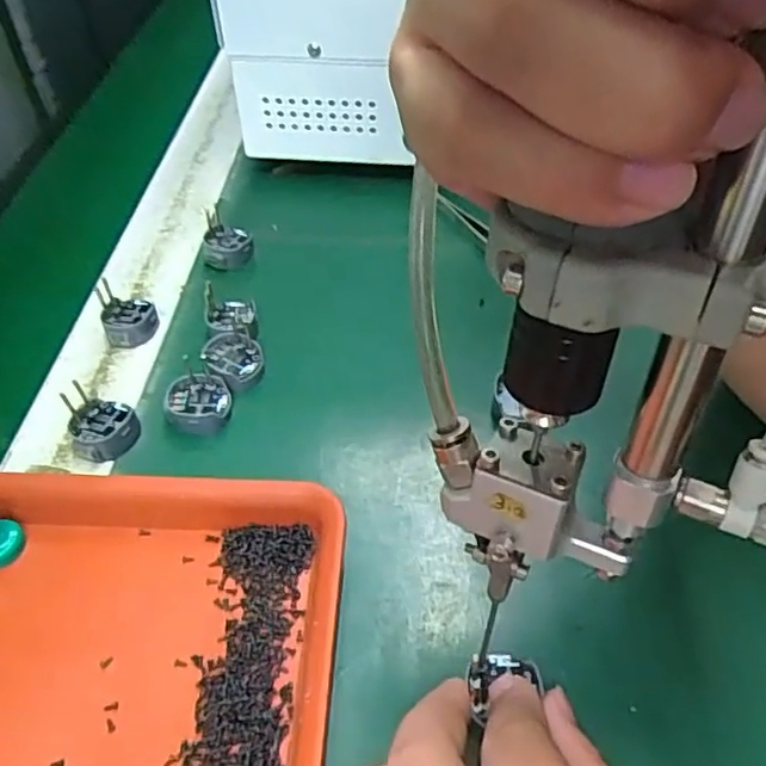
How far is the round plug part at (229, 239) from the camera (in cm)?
39.7
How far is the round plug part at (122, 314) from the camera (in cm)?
35.6
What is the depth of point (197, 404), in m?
0.32
